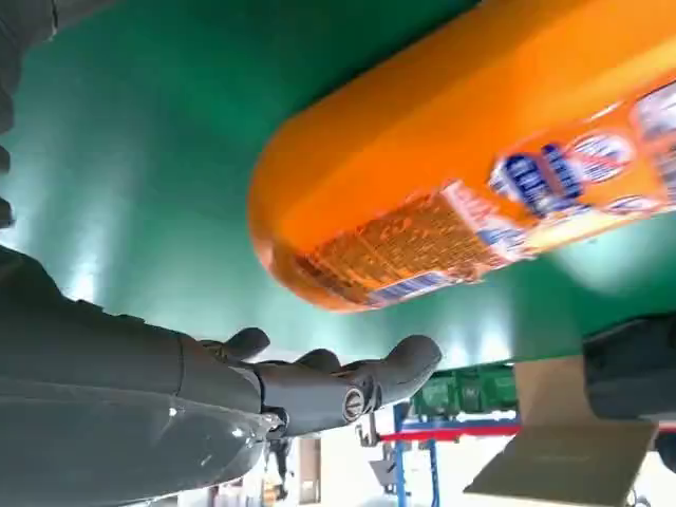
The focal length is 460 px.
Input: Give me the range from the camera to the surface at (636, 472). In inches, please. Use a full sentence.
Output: The camera sees the surface at (636, 472) at a depth of 22.0 inches.
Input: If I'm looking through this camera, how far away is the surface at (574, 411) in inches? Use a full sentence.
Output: Along the camera's viewing axis, the surface at (574, 411) is 28.8 inches out.
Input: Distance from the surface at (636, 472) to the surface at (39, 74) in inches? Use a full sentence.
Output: A straight line from the surface at (39, 74) to the surface at (636, 472) would be 27.5 inches long.
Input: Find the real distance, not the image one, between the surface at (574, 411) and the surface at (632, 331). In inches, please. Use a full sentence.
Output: The distance from the surface at (574, 411) to the surface at (632, 331) is 9.4 inches.
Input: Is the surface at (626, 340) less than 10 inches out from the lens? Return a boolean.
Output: False
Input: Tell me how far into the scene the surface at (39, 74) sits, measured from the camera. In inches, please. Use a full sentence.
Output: The range from the camera to the surface at (39, 74) is 6.8 inches.
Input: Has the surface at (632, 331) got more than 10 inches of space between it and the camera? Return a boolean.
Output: True
